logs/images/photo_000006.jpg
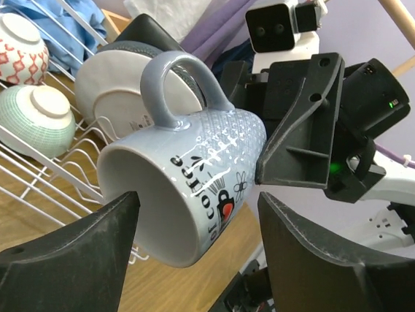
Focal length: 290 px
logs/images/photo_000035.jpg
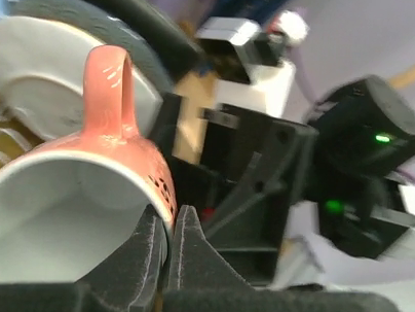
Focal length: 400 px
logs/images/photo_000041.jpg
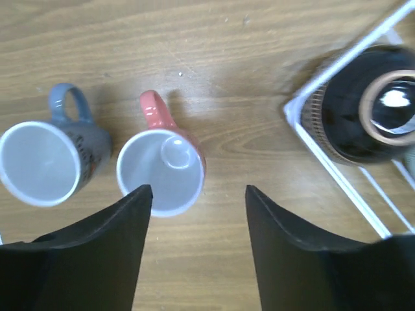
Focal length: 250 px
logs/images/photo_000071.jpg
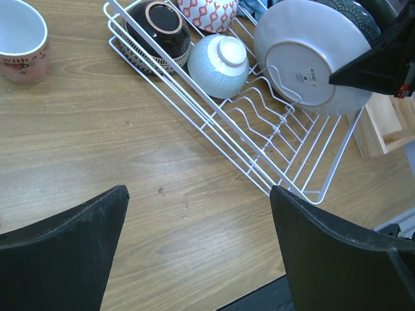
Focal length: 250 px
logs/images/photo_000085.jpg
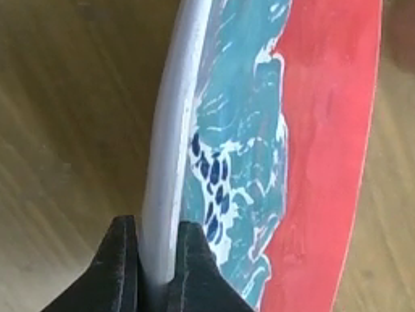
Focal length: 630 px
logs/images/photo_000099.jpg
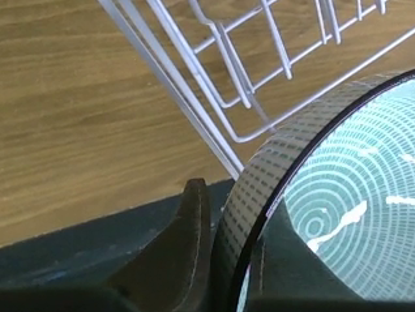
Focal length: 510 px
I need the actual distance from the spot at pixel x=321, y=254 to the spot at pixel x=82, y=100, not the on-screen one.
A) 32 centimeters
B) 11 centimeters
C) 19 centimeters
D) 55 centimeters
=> C)
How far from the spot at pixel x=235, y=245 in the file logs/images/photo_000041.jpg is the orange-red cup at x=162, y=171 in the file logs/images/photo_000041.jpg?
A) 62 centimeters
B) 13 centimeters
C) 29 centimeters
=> B)
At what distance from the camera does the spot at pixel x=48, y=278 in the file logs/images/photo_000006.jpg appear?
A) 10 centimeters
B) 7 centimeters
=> B)
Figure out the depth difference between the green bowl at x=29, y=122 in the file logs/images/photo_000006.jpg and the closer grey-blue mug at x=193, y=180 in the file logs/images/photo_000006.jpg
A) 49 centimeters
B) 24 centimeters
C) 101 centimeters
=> B)
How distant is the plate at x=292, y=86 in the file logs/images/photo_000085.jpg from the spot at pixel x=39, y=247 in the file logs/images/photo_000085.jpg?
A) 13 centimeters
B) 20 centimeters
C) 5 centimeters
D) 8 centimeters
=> A)
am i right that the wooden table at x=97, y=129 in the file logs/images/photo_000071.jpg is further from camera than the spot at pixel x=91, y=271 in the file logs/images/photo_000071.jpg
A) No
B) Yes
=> B)
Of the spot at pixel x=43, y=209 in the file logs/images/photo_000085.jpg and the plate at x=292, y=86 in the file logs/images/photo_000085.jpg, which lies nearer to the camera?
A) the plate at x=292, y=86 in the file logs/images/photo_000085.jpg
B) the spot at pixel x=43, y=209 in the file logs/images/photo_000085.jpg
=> A)
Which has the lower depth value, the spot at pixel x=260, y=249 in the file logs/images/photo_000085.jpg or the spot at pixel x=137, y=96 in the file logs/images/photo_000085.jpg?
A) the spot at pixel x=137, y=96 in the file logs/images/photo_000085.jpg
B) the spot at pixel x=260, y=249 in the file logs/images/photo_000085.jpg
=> B)
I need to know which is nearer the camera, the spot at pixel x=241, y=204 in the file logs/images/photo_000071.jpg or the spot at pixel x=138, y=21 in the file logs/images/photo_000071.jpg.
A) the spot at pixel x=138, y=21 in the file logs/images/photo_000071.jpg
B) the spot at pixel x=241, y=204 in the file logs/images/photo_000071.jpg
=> A)
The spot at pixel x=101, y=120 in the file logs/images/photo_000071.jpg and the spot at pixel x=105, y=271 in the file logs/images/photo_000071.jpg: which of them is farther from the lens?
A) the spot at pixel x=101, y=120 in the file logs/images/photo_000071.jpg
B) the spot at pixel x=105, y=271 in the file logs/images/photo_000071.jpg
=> A)
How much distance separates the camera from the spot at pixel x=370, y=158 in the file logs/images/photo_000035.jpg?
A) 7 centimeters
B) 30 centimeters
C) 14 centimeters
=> B)
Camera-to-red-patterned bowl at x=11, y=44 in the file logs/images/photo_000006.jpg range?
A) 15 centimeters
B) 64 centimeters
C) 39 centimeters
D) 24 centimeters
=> C)
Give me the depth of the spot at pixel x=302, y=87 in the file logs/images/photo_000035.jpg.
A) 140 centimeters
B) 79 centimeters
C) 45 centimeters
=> B)
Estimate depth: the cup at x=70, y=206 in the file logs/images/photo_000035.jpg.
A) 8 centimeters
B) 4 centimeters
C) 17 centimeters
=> C)
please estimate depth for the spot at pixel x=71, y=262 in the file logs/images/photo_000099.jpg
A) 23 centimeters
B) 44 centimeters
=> B)
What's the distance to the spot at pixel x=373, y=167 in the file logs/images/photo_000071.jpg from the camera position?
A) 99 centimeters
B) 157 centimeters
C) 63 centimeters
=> C)
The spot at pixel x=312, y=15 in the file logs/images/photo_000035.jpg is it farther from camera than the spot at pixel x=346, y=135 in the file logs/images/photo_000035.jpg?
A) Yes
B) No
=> A)
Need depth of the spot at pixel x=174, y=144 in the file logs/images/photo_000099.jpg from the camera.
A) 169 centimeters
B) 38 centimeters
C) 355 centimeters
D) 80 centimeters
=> B)
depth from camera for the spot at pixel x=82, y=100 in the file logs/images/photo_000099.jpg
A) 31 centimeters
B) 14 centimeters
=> A)
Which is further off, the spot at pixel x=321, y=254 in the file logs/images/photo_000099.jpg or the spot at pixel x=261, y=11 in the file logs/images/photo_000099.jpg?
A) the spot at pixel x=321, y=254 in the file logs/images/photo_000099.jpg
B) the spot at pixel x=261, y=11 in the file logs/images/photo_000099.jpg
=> B)
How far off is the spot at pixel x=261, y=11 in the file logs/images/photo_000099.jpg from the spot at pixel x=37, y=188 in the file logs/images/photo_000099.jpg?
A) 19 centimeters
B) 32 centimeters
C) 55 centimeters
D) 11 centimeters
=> A)
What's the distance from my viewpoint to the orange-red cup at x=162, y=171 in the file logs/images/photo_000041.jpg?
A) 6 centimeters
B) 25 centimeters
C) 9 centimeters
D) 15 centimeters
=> B)
